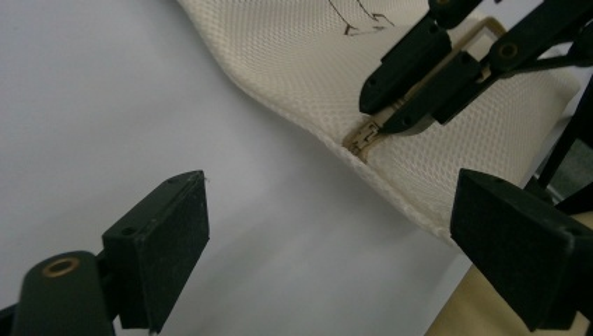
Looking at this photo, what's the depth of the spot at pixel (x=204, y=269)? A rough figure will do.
15 centimetres, roughly.
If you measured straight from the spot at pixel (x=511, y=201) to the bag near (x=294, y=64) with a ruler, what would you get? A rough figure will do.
Somewhere around 17 centimetres.
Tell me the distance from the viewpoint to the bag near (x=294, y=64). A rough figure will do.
I'd estimate 21 centimetres.
